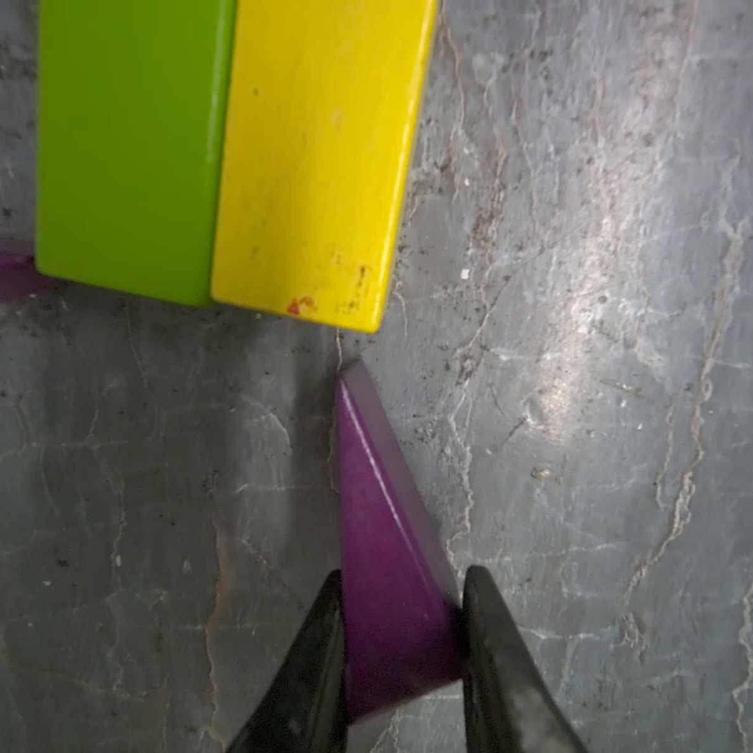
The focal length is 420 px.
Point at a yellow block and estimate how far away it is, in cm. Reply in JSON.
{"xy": [327, 80], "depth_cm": 6.3}
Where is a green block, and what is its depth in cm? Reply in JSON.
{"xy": [135, 61], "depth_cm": 6.2}
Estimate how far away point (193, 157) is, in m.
0.065
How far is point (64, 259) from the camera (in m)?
0.068
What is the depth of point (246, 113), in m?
0.064
